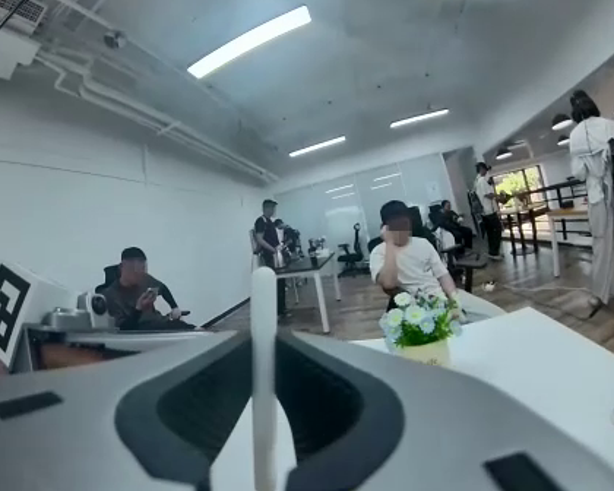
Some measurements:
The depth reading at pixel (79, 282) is 4.5 ft.
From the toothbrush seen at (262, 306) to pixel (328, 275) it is 16.1 ft.
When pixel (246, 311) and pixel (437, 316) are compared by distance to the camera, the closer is pixel (437, 316).
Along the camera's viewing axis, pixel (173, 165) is 8.8 ft out.
